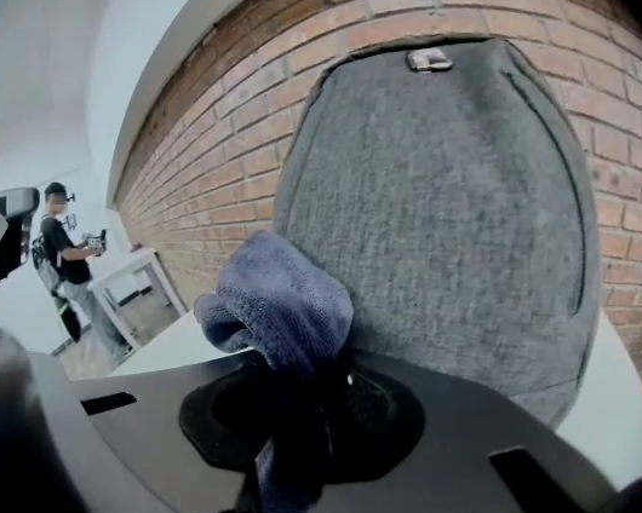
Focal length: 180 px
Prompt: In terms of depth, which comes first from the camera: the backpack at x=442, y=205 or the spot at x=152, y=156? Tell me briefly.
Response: The backpack at x=442, y=205, I think.

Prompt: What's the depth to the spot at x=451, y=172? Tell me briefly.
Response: About 8.3 cm from the camera.

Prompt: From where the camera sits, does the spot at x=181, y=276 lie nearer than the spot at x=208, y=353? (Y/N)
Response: N

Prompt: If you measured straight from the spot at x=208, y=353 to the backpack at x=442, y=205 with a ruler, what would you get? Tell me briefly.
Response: Straight line: 33.3 cm.

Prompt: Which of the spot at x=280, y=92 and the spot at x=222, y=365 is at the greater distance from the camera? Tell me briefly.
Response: The spot at x=280, y=92, I'd say.

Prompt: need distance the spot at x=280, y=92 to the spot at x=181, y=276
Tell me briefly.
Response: Roughly 124.9 cm.

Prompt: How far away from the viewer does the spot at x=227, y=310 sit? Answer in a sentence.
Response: The camera is 9.0 cm from the spot at x=227, y=310.

